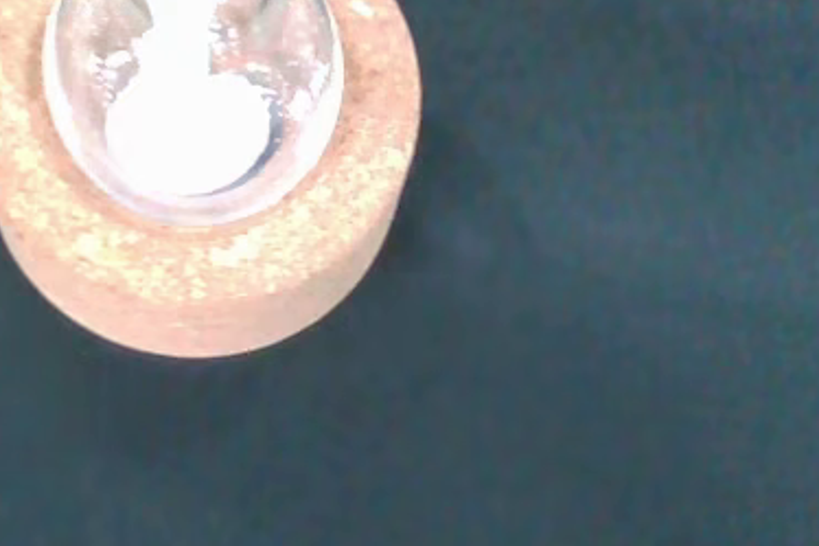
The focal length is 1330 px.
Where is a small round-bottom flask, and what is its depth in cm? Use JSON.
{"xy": [191, 55], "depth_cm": 21.2}
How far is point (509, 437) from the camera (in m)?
0.250
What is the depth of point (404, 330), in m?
0.254
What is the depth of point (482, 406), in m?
0.251
